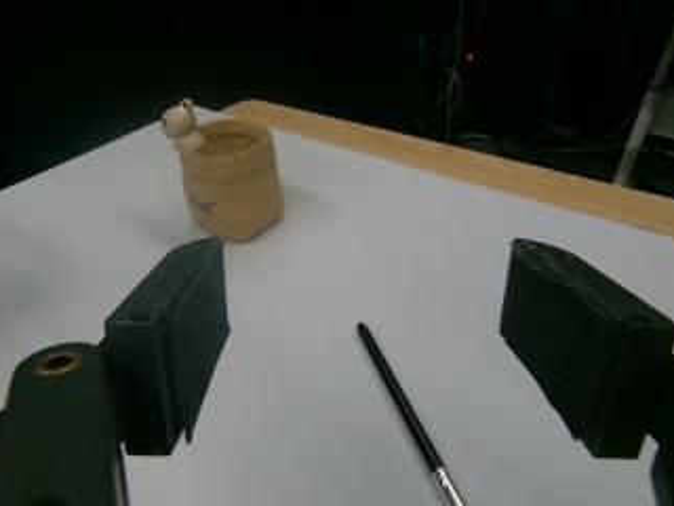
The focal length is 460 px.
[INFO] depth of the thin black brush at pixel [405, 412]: 24 centimetres.
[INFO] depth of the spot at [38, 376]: 6 centimetres.
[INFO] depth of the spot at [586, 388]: 7 centimetres.
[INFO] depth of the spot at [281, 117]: 63 centimetres.
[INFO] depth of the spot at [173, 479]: 22 centimetres.
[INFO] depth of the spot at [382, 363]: 26 centimetres.
